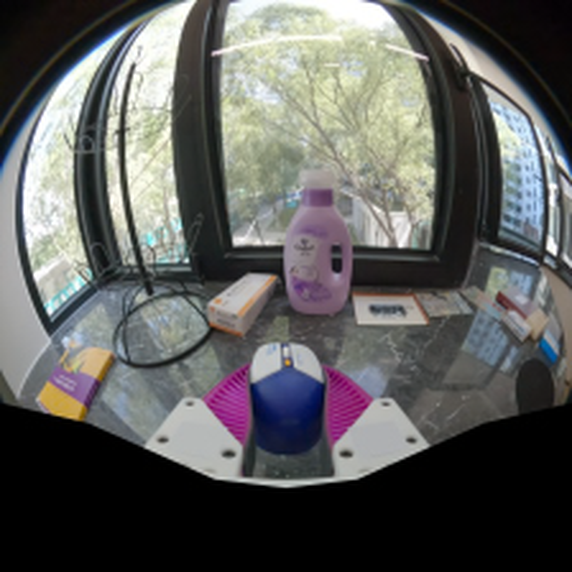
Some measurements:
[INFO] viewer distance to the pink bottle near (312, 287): 16.4 inches
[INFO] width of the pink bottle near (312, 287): 4.5 inches
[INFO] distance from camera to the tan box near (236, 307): 15.3 inches
